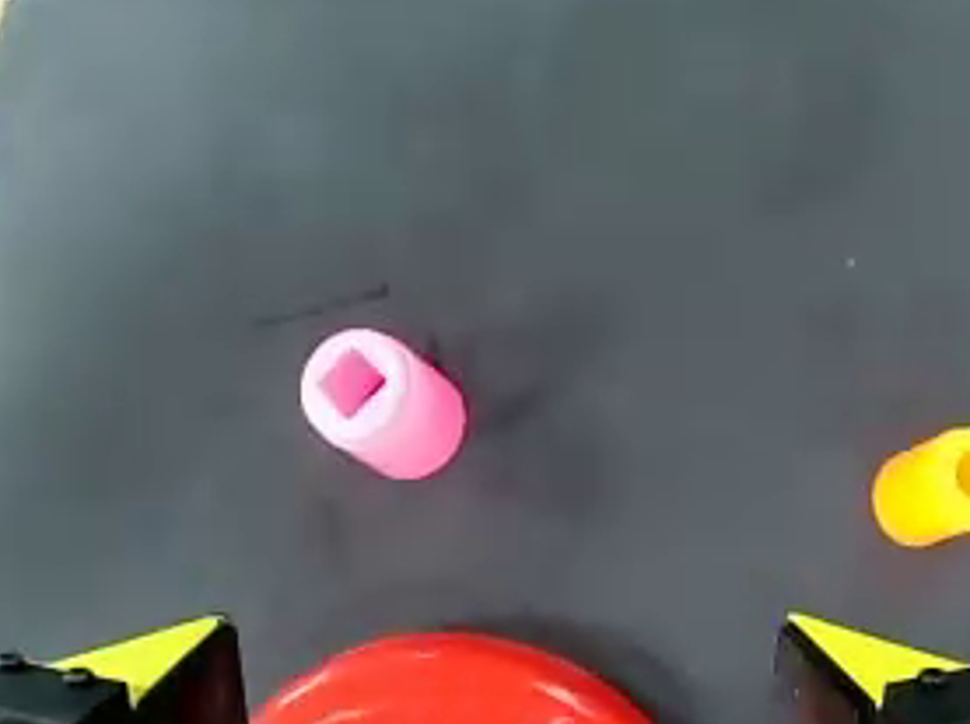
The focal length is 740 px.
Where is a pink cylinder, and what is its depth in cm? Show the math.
Location: (376, 396)
Edges: (355, 453), (412, 353)
Size in pixels = sqrt((412 - 355)^2 + (453 - 353)^2) = 115 px
True size ≈ 3.3 cm
Depth = focal length * true size / size in pixels = 740 * 3.3 / 115 = 21.2 cm
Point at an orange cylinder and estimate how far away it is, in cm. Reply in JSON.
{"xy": [943, 484], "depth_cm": 17.4}
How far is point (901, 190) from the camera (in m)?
0.243
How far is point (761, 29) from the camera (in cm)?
27.4
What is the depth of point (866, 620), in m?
0.209
